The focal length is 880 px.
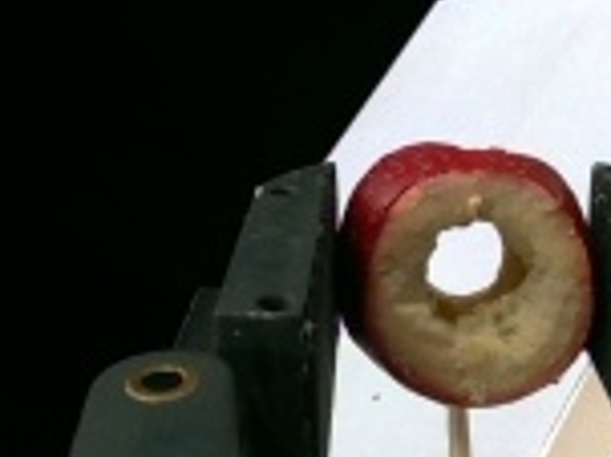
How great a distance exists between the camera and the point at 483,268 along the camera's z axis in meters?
0.364

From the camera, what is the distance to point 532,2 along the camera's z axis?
50.6 cm

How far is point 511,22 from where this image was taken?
50.9cm

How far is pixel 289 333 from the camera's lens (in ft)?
0.232

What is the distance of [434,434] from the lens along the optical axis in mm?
321

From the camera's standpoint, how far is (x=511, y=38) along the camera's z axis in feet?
1.623

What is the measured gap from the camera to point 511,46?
48.7 cm

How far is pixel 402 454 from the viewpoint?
0.327 metres

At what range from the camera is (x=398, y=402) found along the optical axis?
353 millimetres
